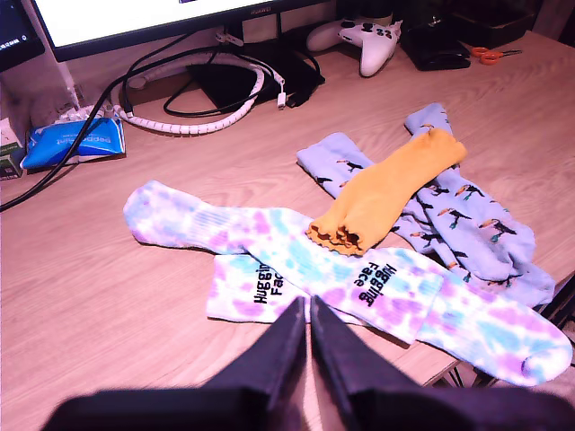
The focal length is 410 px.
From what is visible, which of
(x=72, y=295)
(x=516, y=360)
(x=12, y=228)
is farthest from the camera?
(x=12, y=228)

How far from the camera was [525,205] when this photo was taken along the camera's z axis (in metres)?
0.457

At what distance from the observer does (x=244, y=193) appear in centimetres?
47.7

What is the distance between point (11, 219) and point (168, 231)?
193mm

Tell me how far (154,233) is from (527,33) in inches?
30.65

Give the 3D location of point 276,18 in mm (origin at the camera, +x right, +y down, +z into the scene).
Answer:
(-31, -361, 728)

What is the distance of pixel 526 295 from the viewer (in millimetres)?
355

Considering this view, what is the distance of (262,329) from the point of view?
35.4cm

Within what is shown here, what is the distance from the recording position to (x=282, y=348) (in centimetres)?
9.6

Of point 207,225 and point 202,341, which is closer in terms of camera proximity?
point 202,341

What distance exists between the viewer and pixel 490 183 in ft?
1.586

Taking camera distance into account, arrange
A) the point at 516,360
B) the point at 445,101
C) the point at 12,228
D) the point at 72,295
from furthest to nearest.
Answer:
the point at 445,101 → the point at 12,228 → the point at 72,295 → the point at 516,360

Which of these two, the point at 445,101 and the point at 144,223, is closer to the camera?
the point at 144,223

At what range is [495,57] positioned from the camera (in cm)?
68.4

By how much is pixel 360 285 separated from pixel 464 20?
1.963ft

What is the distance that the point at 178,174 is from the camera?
0.501 m

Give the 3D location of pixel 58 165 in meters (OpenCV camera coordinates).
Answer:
(-0.281, -0.066, 0.488)

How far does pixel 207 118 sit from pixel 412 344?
1.361ft

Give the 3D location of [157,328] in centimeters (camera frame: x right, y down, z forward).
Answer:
(-11.9, 9.4, 35.7)

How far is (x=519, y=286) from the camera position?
1.191ft

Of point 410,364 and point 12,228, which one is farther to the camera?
point 12,228

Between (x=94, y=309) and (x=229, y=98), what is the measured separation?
0.363 meters

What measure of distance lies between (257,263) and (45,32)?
0.362 metres
